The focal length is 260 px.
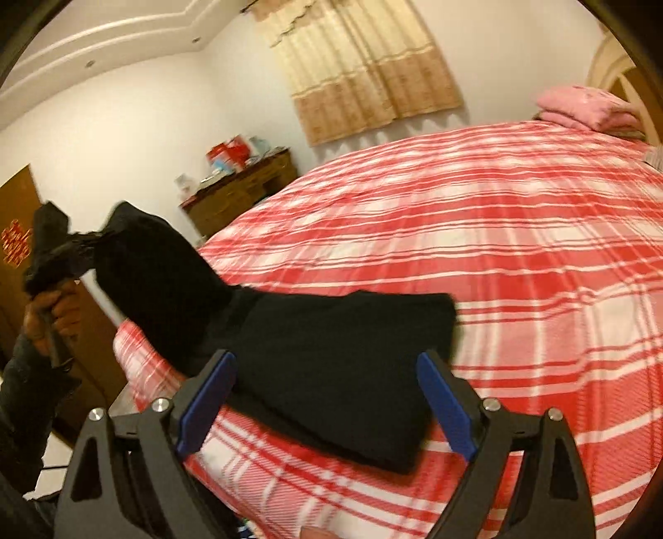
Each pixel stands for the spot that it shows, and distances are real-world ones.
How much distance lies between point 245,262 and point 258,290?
0.22 meters

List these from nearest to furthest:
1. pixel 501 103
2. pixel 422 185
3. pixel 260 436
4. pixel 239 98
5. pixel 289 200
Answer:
pixel 260 436
pixel 422 185
pixel 289 200
pixel 501 103
pixel 239 98

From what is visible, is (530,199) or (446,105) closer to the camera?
(530,199)

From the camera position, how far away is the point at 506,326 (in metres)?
0.15

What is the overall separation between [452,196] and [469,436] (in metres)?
0.40

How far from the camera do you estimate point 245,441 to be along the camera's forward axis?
186 mm

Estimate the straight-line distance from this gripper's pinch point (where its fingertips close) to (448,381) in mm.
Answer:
66

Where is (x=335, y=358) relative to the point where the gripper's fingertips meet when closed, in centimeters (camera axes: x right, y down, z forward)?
(0.8, 2.2, 6.3)

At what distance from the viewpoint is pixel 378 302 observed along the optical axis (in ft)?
0.71

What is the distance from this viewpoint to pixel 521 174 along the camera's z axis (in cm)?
33.8

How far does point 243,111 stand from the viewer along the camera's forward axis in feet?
7.57

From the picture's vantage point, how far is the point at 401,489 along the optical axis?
0.11 m

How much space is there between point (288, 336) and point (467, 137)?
0.99 m

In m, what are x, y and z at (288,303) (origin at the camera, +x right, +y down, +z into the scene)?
(-0.037, 0.022, 0.265)

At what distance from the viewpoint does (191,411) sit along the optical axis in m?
0.07

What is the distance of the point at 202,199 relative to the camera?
6.009ft

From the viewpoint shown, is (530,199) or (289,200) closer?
(530,199)

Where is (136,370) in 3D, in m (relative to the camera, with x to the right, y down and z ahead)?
(-0.344, 0.161, 0.350)

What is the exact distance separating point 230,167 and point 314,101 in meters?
1.01

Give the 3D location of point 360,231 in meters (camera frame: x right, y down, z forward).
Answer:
(0.059, -0.084, 0.401)

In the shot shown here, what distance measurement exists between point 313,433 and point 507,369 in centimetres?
14.2

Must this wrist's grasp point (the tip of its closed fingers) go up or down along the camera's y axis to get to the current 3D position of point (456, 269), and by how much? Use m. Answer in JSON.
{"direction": "up", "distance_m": 0.050}

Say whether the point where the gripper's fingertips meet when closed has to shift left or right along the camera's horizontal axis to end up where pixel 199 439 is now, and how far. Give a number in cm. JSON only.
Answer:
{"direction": "left", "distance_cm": 4.3}

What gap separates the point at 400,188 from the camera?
1.641 feet

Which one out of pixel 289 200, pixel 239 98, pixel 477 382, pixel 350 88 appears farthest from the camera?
pixel 239 98

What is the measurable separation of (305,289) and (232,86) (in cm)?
306.1

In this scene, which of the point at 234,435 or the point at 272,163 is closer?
the point at 234,435
